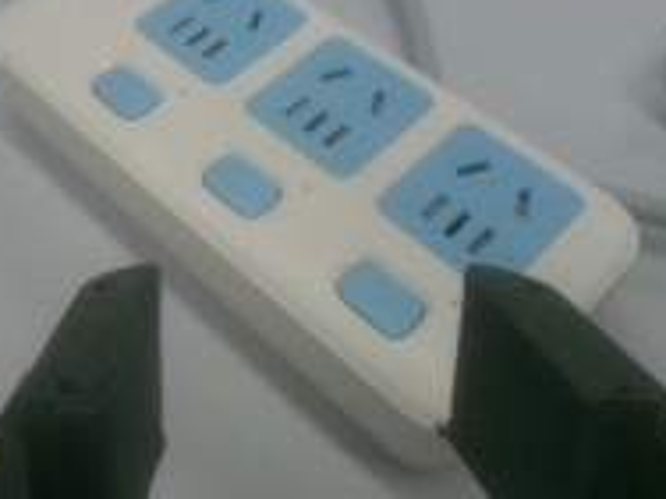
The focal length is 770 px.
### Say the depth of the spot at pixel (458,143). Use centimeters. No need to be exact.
18 cm.

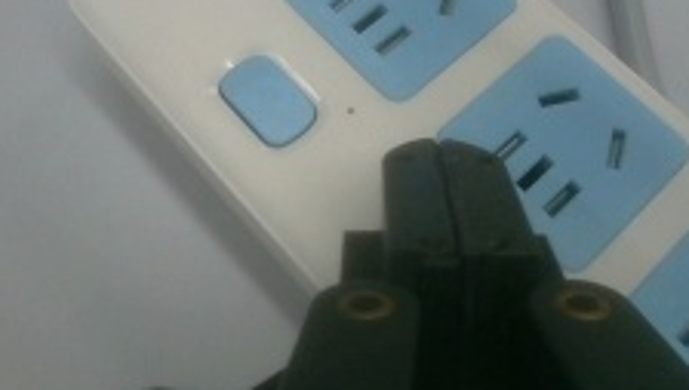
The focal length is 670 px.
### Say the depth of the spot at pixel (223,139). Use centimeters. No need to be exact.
12 cm.

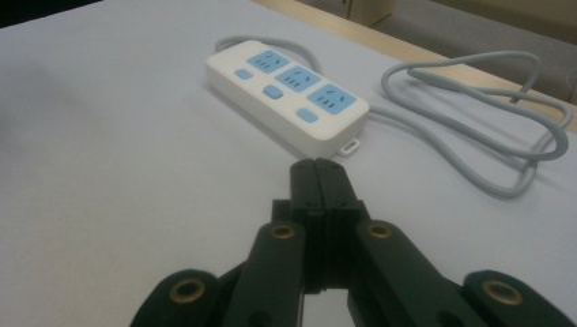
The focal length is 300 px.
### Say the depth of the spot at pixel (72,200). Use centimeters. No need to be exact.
22 cm.

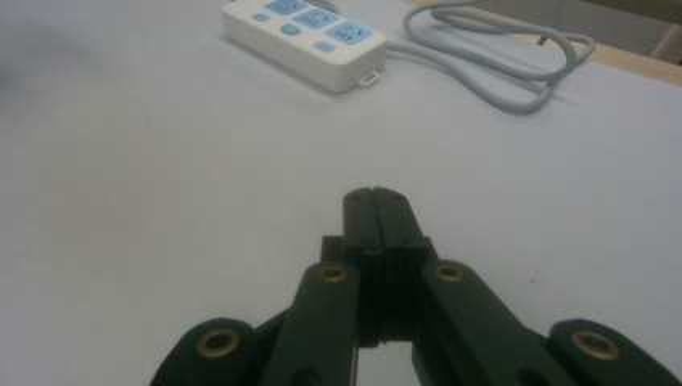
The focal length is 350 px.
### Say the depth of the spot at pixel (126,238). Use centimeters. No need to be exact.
21 cm.

